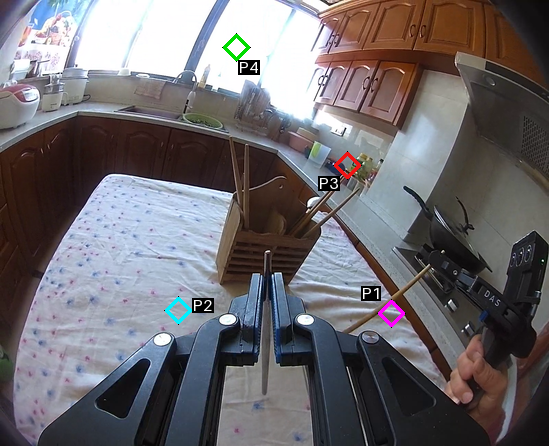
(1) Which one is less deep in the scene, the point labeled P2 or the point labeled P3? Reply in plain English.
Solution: Between the point labeled P2 and the point labeled P3, the one more in the foreground is the point labeled P2.
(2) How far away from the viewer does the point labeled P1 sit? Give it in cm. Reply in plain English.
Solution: Along the camera's viewing axis, the point labeled P1 is 42.2cm out.
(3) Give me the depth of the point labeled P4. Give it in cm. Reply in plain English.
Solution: Relative to the camera, the point labeled P4 sits at a depth of 140.1cm.
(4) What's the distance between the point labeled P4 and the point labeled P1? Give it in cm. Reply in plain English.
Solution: As the crow flies, the point labeled P4 to the point labeled P1 is 214.9cm.
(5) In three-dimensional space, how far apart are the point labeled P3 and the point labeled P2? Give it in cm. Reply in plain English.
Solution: As the crow flies, the point labeled P3 to the point labeled P2 is 154.3cm.
